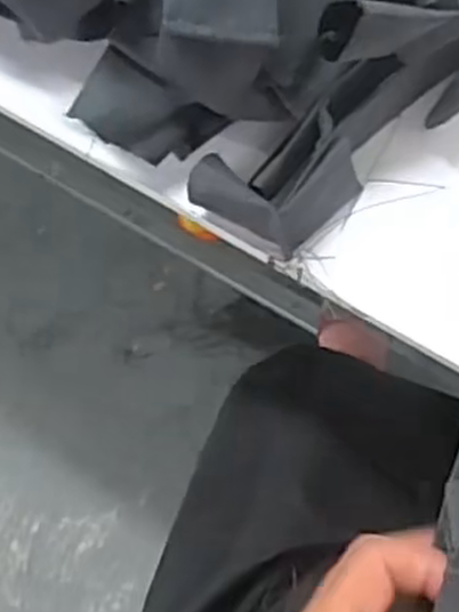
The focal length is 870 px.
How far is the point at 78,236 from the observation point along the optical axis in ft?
4.23

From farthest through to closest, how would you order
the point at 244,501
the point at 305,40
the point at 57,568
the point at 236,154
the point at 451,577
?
the point at 57,568
the point at 244,501
the point at 236,154
the point at 305,40
the point at 451,577

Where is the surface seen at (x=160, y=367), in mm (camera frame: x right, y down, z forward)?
(-94, 86, 1228)

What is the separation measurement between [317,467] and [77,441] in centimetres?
76.9

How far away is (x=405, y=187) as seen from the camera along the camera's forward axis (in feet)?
1.40

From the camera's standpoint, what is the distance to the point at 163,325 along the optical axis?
123.8 cm

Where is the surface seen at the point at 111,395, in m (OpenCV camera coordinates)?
(-0.165, 0.127, 1.247)

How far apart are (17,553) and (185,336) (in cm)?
37.3

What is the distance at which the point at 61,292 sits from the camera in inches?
50.97

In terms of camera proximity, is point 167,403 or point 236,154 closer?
point 236,154

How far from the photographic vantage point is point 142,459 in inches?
47.85

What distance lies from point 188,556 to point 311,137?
27.0cm

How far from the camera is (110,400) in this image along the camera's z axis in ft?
4.09

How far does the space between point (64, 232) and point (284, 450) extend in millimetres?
814

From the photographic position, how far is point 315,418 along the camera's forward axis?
0.57 meters

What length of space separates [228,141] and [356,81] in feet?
0.26

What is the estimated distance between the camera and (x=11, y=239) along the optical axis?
1.31m

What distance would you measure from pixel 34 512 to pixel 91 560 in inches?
4.13

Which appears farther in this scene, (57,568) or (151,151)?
(57,568)

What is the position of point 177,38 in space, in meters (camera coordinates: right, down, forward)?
(-0.020, -0.106, 0.351)

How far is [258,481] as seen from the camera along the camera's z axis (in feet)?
1.76

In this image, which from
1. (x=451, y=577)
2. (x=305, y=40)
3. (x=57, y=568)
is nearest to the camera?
(x=451, y=577)

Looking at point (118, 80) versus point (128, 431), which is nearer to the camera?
point (118, 80)
